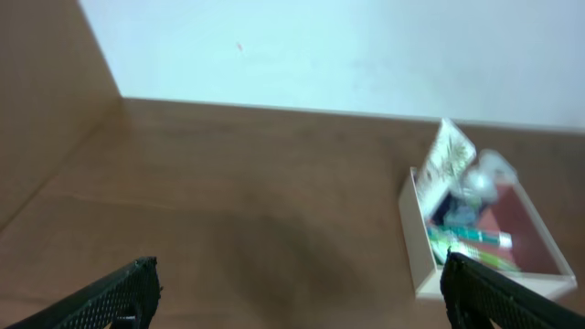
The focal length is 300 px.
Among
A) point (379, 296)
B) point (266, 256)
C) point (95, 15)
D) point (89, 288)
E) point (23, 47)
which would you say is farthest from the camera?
point (95, 15)

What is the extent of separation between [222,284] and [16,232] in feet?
1.313

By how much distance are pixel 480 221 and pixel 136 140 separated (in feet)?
2.532

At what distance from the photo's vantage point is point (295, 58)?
0.697 metres

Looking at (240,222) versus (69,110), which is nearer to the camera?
(240,222)

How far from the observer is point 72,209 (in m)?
0.573

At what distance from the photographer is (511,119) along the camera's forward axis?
0.770m

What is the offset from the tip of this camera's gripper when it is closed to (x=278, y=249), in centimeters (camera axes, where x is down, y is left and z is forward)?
(11.5, 2.6, 42.7)

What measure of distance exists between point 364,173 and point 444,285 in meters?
0.576

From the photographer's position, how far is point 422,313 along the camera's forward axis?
0.451m

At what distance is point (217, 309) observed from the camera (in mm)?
450

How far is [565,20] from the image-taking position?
0.588 m

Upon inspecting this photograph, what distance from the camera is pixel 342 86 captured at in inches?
29.14

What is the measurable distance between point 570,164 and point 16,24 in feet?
3.864

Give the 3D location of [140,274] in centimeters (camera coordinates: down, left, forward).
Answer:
(3.3, 4.6, 8.8)

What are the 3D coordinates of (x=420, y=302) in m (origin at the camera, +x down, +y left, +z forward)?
(0.216, -0.200, 0.463)

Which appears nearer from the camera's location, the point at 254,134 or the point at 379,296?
the point at 379,296

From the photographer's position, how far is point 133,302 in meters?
0.085

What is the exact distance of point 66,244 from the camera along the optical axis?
520 mm

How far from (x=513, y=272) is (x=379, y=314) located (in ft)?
0.807

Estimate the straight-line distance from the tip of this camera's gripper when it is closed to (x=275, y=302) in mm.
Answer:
407

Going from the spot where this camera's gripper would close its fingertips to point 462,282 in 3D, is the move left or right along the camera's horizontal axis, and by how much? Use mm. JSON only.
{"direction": "right", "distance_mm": 46}

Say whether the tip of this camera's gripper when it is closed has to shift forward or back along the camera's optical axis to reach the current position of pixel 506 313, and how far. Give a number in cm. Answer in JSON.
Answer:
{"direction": "back", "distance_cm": 3.2}

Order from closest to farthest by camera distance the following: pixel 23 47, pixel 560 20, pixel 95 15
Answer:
pixel 23 47, pixel 560 20, pixel 95 15

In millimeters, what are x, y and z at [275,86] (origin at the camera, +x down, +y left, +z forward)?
(-200, 46, 757)

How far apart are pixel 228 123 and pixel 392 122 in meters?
0.429

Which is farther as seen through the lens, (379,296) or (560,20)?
(560,20)
